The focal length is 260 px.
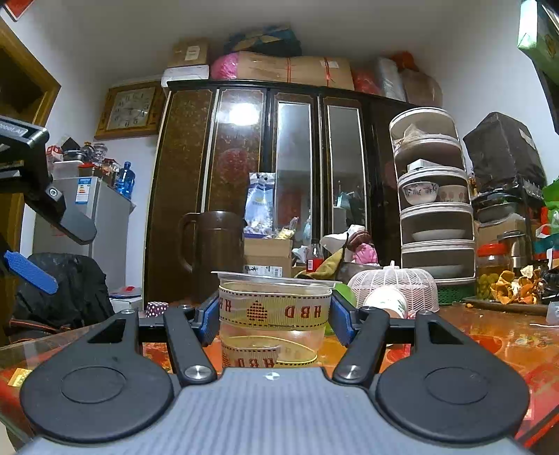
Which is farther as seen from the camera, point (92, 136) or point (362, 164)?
point (92, 136)

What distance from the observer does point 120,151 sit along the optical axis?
1878mm

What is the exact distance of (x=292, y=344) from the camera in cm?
10.8

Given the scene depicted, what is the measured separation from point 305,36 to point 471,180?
154.3 cm

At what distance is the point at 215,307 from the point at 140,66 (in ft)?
8.509

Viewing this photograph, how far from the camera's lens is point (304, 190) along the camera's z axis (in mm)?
1413

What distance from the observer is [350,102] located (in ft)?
4.976

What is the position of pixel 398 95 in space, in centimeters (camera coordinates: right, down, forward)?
(88.3, -100.1, 154.9)

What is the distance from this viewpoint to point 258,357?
0.351 feet

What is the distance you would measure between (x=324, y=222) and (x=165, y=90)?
4.506 feet

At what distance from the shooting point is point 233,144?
4.627 feet

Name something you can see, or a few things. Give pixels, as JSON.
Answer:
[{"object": "clear cup", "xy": [276, 298]}]

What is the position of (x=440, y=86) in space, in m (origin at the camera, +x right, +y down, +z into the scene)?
(1.267, -1.140, 1.485)

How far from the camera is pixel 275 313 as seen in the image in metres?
0.108

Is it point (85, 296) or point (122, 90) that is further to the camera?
point (122, 90)

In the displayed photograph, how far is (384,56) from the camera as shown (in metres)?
1.643

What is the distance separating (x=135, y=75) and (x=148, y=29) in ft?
2.042
